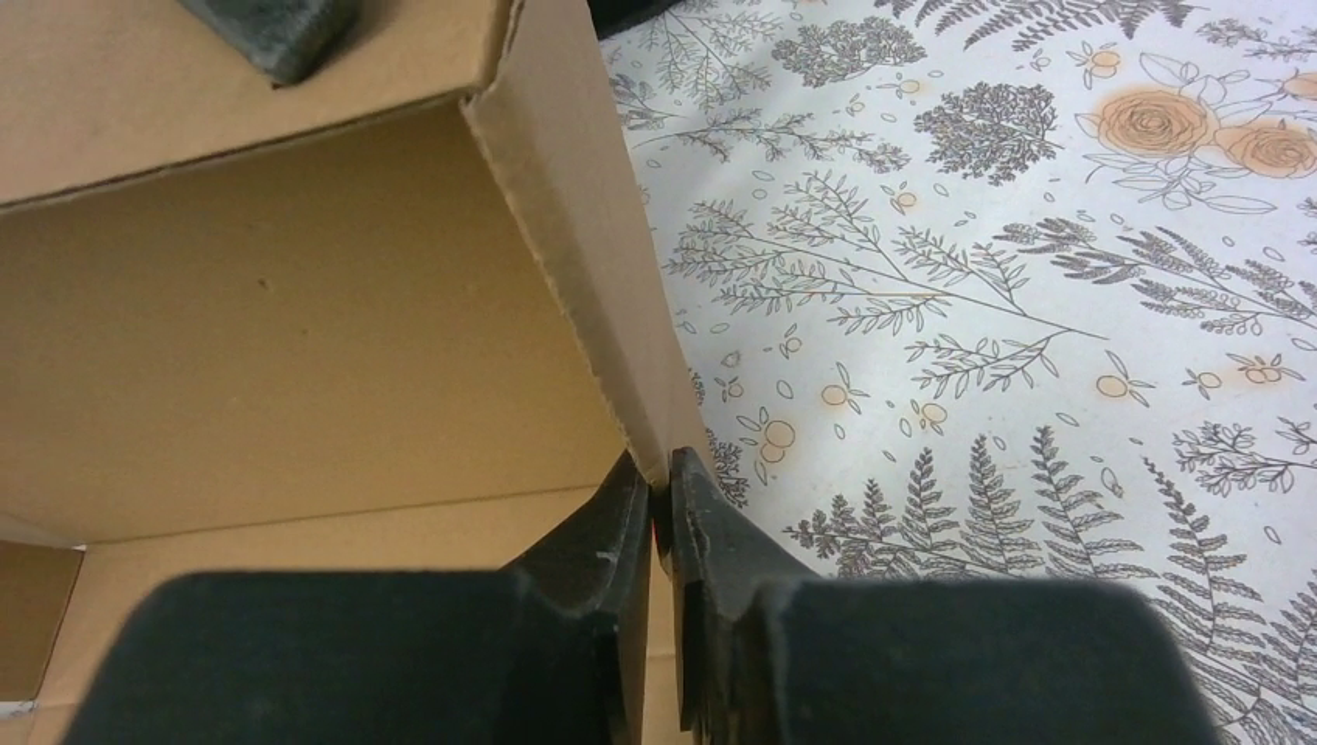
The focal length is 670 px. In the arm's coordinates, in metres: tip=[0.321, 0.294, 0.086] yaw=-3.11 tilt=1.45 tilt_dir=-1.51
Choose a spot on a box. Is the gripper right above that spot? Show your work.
Box: at (345, 365)
Spot straight below the gripper: (661, 462)
Error right in the picture ≈ -0.065 m
Error up in the picture ≈ 0.018 m
Picture right, in the arm's axes = (cos(yaw), sin(yaw)) = (cos(-3.11), sin(-3.11)) = (-1.000, -0.032)
Picture up, in the arm's axes = (-sin(yaw), cos(yaw)) = (0.032, -1.000)
Move = error right * picture right + error up * picture up = -0.065 * (-1.000, -0.032) + 0.018 * (0.032, -1.000) = (0.066, -0.016) m
New position = tip + move = (0.321, 0.294) + (0.066, -0.016) = (0.387, 0.278) m
Length of the move = sqrt(0.066^2 + (-0.016)^2) = 0.068 m
Lined up (within 0.02 m)? 0.068 >= 0.02, so no
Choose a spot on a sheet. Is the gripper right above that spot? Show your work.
Sheet: at (980, 190)
Spot straight below the gripper: (661, 462)
Error right in the picture ≈ 0.112 m
Error up in the picture ≈ 0.146 m
Picture right, in the arm's axes = (cos(yaw), sin(yaw)) = (cos(-3.11), sin(-3.11)) = (-1.000, -0.032)
Picture up, in the arm's axes = (-sin(yaw), cos(yaw)) = (0.032, -1.000)
Move = error right * picture right + error up * picture up = 0.112 * (-1.000, -0.032) + 0.146 * (0.032, -1.000) = (-0.107, -0.150) m
New position = tip + move = (0.321, 0.294) + (-0.107, -0.150) = (0.214, 0.144) m
Length of the move = sqrt((-0.107)^2 + (-0.150)^2) = 0.184 m
Lined up (within 0.02 m)? 0.184 >= 0.02, so no
